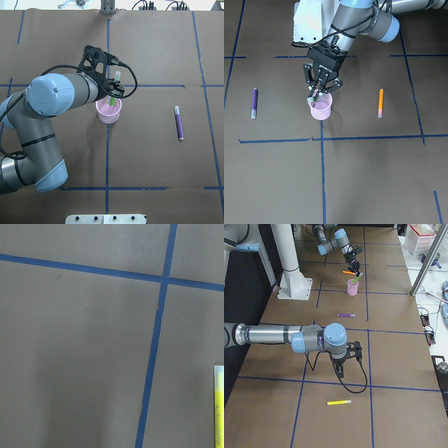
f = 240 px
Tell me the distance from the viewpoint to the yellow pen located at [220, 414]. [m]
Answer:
0.337
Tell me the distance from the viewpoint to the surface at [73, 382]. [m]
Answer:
0.359
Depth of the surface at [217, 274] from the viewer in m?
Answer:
0.356
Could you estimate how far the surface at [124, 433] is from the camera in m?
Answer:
0.348
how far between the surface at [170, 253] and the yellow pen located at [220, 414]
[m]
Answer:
0.244
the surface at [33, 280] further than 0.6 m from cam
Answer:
no
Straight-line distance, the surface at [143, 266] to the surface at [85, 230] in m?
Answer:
0.108
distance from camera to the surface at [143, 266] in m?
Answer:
0.364
